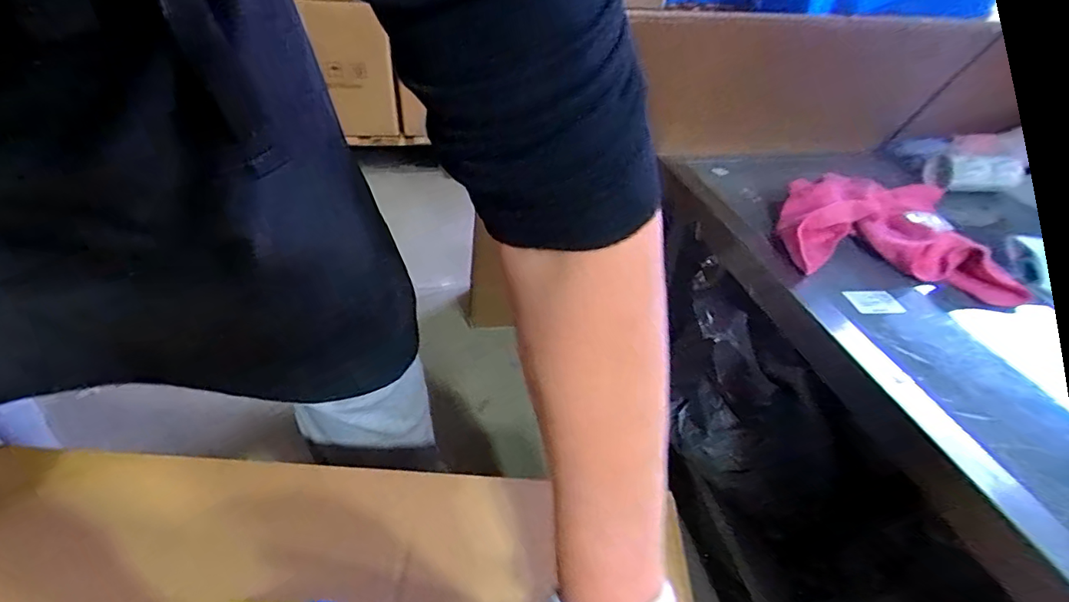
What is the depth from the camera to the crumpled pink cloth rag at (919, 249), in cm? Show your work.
Edges: (782, 244), (1023, 285)
True span across the line of sight ≈ 24.1 cm
Apparent span = sqrt((1023 - 782)^2 + (285 - 244)^2) = 244 px
Focal length ≈ 550 px
Depth = focal length * true span / apparent span = 550 * 24.1 / 244 = 54.3 cm
